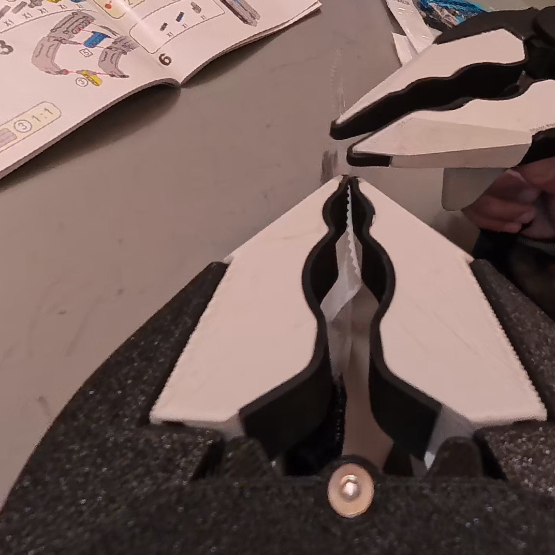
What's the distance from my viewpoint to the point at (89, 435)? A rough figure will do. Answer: approximately 7 centimeters
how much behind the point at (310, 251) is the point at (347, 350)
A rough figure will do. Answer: approximately 14 centimeters
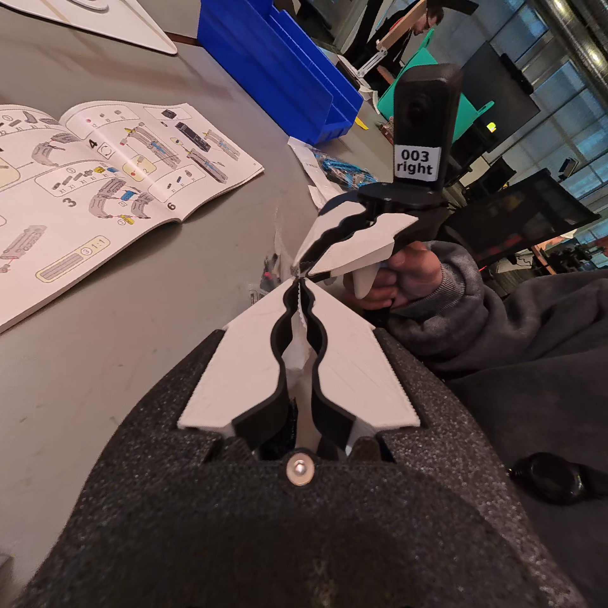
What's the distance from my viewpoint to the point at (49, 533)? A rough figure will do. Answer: approximately 12 centimeters
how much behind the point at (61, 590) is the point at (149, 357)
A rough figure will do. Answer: approximately 14 centimeters
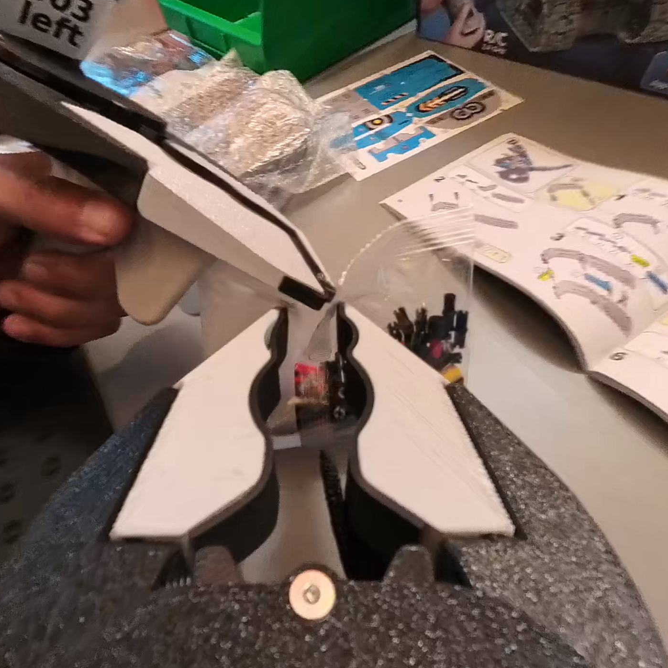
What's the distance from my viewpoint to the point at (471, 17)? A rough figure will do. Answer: approximately 39 centimeters
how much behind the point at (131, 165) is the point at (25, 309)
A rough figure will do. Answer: approximately 5 centimeters
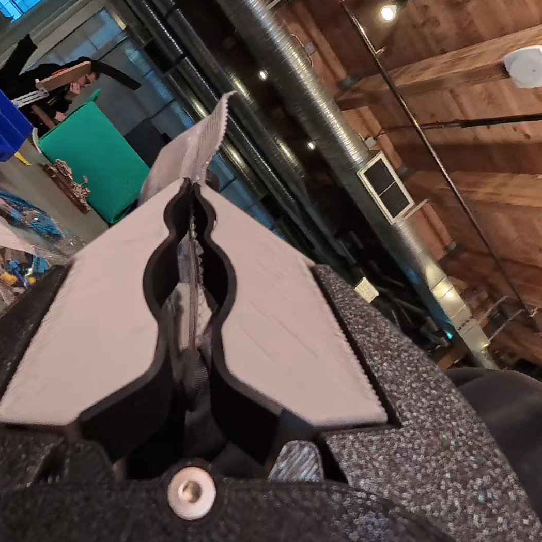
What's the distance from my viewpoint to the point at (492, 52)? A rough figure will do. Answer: approximately 291 centimeters
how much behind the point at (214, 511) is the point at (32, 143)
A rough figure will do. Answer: approximately 125 centimeters
